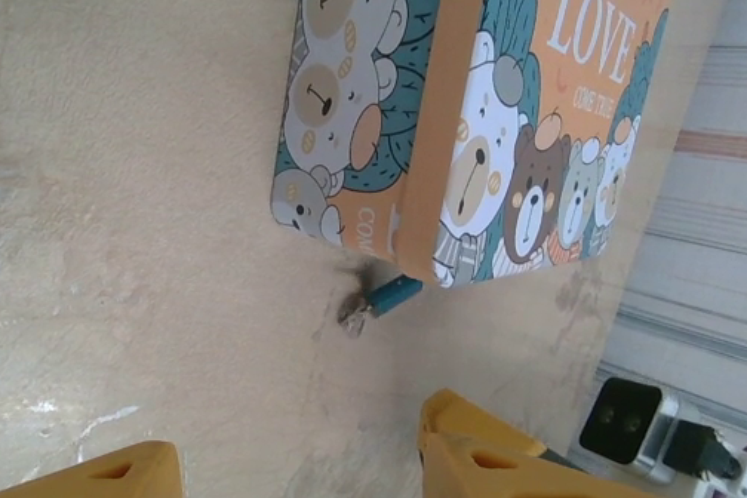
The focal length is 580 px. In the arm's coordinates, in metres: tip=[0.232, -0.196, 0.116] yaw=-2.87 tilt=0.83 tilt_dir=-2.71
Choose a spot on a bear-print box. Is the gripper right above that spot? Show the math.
Bear-print box: at (463, 77)
Going straight down, the gripper lands at: (25, 291)
Error right in the image: about 0.096 m
Error up in the image: about 0.056 m
Image right, in the arm's axes = (cos(yaw), sin(yaw)) = (cos(-2.87), sin(-2.87)) = (-0.963, -0.268)
Image up, in the arm's axes = (-sin(yaw), cos(yaw)) = (0.268, -0.963)
Move = error right * image right + error up * image up = 0.096 * (-0.963, -0.268) + 0.056 * (0.268, -0.963) = (-0.077, -0.080) m
Target = tip + move = (0.232, -0.196) + (-0.077, -0.080) = (0.155, -0.276) m
Length of the move = sqrt((-0.077)^2 + (-0.080)^2) = 0.111 m
Lined up (within 0.02 m)? 0.111 >= 0.02, so no
